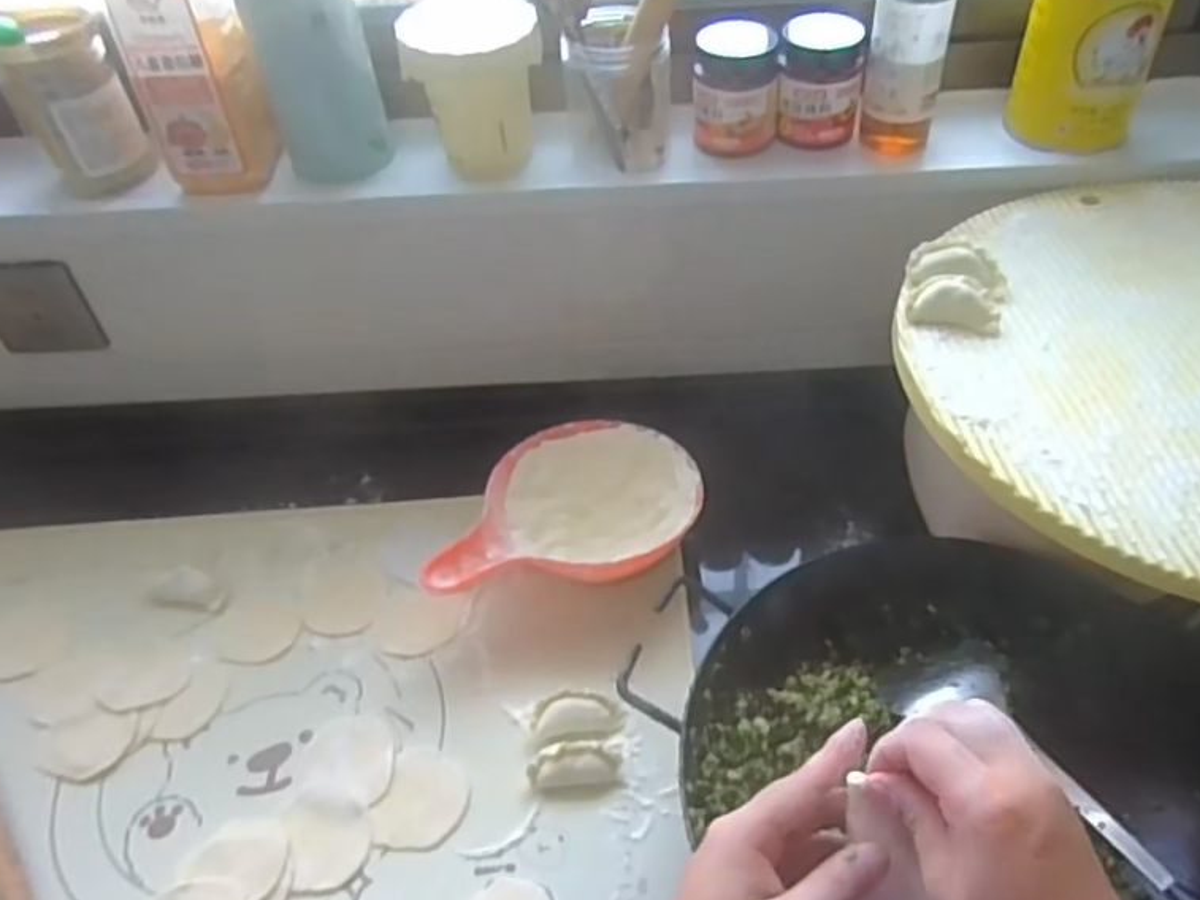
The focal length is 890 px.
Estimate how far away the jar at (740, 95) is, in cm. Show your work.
Edge pixels: (737, 17), (733, 157)
True size ≈ 11.5 cm
Size in pixels = √((737 − 733)² + (157 − 17)²) = 140 px
Distance = focal length × true size / size in pixels = 890 × 11.5 / 140 = 73.1 cm
